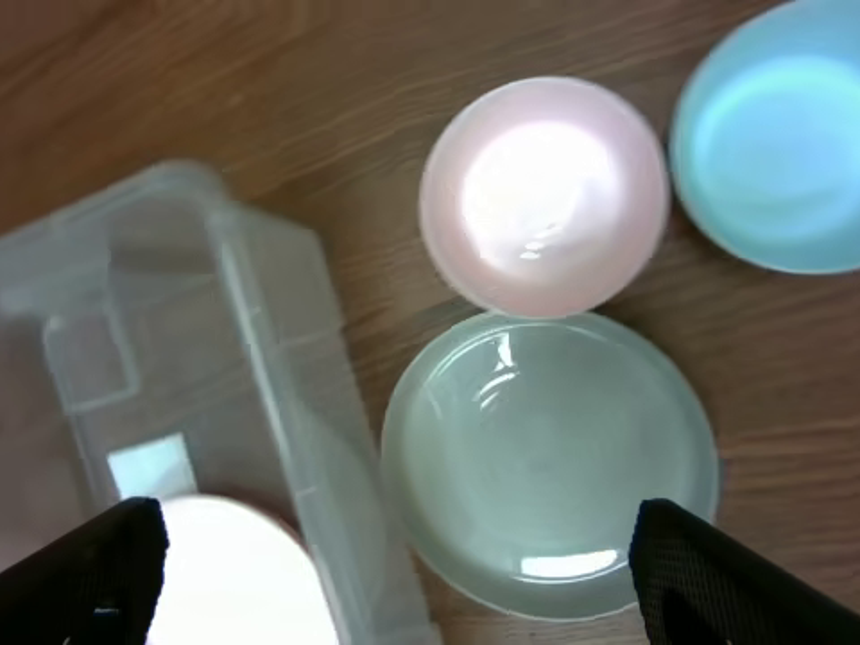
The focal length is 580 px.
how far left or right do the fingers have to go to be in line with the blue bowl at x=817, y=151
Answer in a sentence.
The left-right offset of the blue bowl at x=817, y=151 with respect to the end effector is 0.214 m to the right.
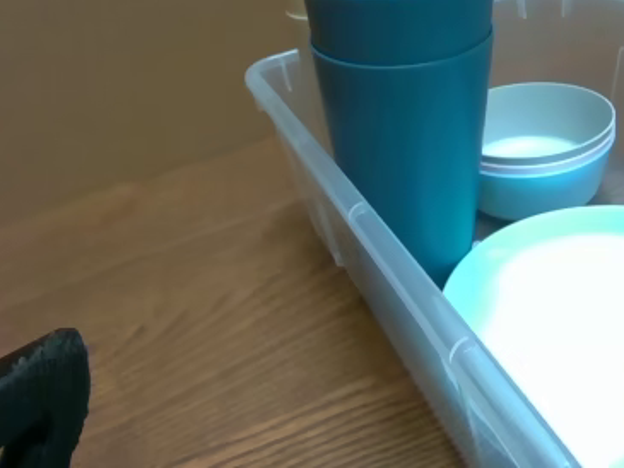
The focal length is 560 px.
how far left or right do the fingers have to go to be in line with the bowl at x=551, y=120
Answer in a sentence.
The left-right offset of the bowl at x=551, y=120 with respect to the end effector is 0.147 m to the right.
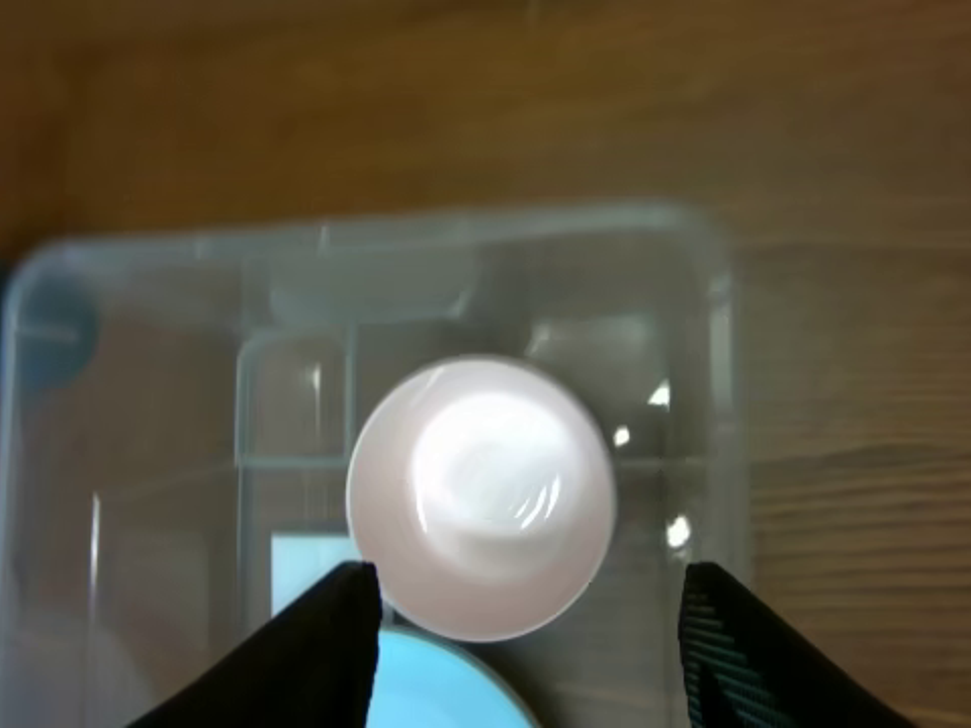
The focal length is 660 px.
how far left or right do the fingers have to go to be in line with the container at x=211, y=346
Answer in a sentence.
The left-right offset of the container at x=211, y=346 with respect to the end effector is 0.169 m to the left.
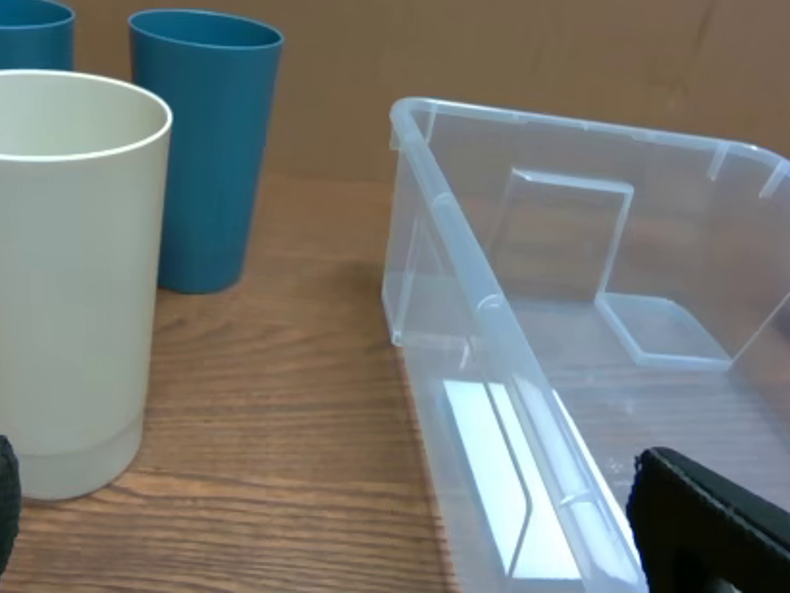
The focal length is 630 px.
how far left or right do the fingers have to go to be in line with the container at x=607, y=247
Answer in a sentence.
The left-right offset of the container at x=607, y=247 with respect to the end effector is 0.203 m to the right.
